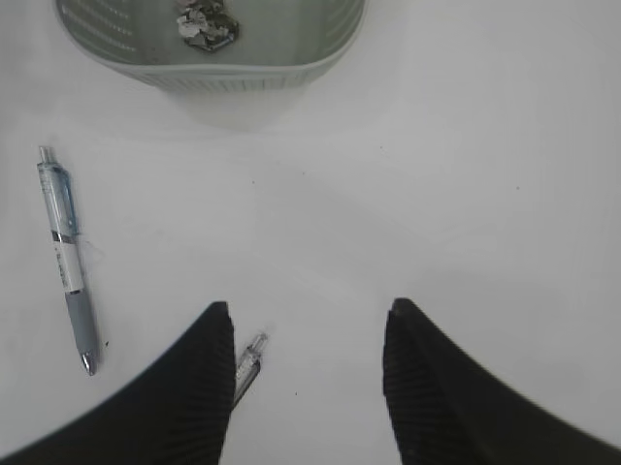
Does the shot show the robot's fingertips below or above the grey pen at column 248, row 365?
above
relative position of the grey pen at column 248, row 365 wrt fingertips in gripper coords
left 0.037 m; down 0.148 m; forward 0.146 m
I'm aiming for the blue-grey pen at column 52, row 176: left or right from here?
left
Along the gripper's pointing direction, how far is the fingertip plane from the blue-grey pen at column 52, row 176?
0.191 m
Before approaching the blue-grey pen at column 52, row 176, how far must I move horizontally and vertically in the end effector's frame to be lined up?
left 0.158 m; down 0.031 m
